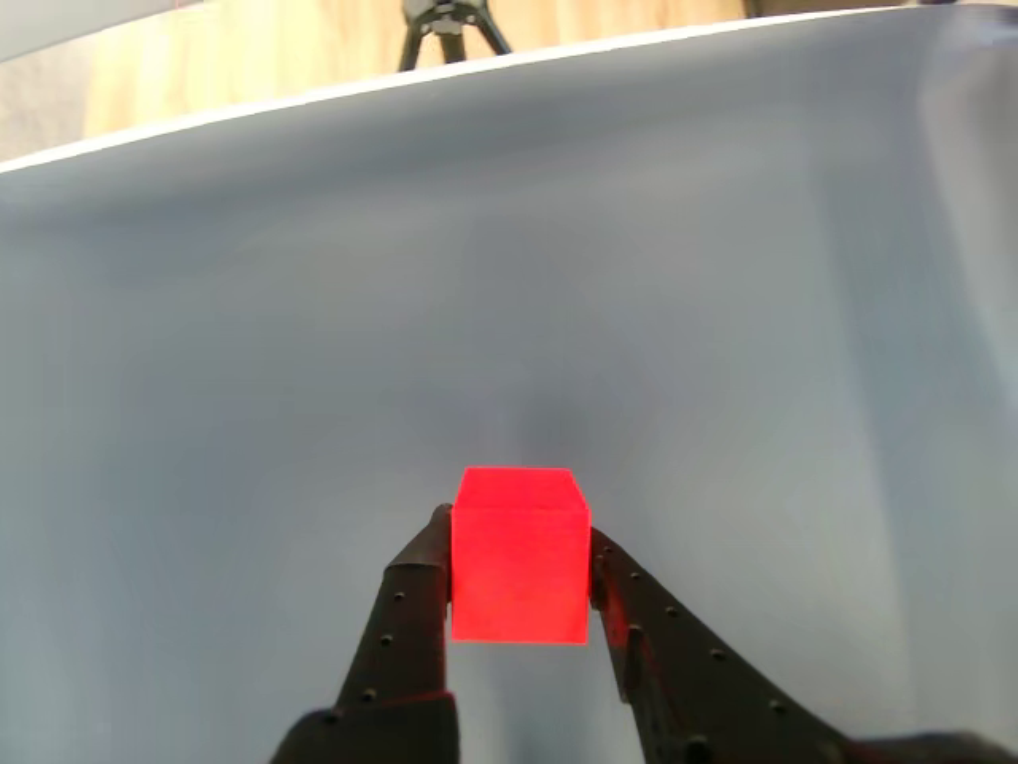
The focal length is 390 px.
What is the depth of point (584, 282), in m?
0.205
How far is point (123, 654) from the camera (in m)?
0.223
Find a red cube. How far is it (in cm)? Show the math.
Location: (520, 553)
Opposite edges: (451, 554), (591, 557)
Apparent size = sqrt((591 - 451)^2 + (557 - 554)^2) = 140 px
True size ≈ 3.7 cm
Depth = focal length * true size / apparent size = 390 * 3.7 / 140 = 10.3 cm
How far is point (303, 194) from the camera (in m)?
0.209
